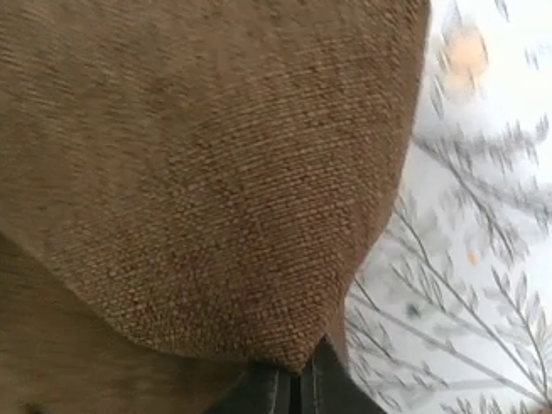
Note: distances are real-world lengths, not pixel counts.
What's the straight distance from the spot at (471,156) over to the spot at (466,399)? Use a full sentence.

In the real scene, the spot at (471,156) and the spot at (466,399) are separated by 6.8 cm, point to point.

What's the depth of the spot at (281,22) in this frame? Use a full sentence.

The depth of the spot at (281,22) is 12.9 cm.

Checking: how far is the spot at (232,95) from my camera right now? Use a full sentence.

The picture puts the spot at (232,95) at a depth of 12.7 cm.

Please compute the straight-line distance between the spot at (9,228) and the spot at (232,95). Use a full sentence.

The vector from the spot at (9,228) to the spot at (232,95) has a length of 5.6 cm.

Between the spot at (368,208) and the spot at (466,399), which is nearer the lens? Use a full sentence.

Checking the spot at (466,399) against the spot at (368,208), the one with less depth is the spot at (368,208).

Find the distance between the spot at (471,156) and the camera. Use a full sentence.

The spot at (471,156) has a depth from the camera of 17.2 cm.

